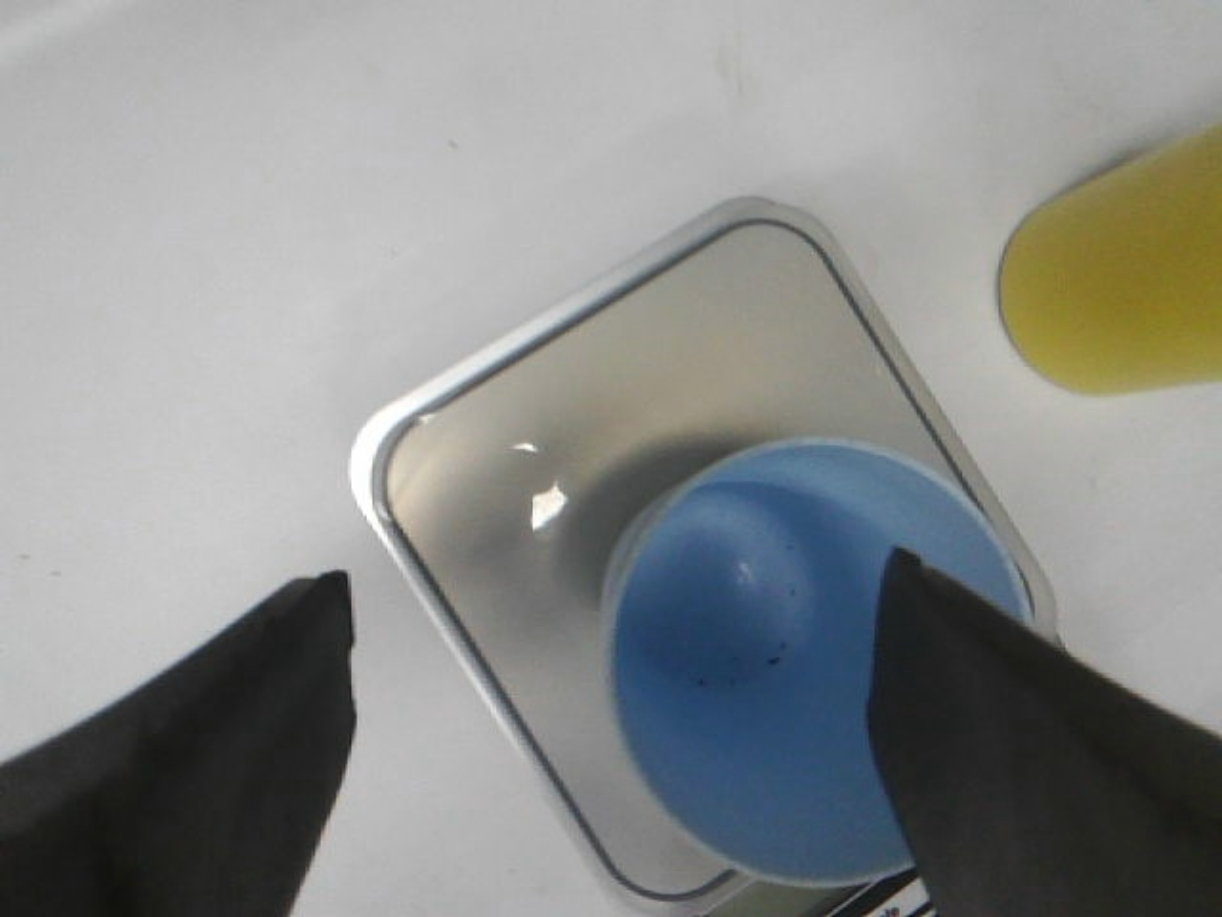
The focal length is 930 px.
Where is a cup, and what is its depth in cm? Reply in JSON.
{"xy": [739, 597], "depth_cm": 24.4}
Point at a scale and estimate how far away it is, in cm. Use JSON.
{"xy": [736, 335], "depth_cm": 23.9}
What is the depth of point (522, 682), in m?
0.226
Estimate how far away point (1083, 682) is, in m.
0.083
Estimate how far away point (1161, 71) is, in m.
0.299
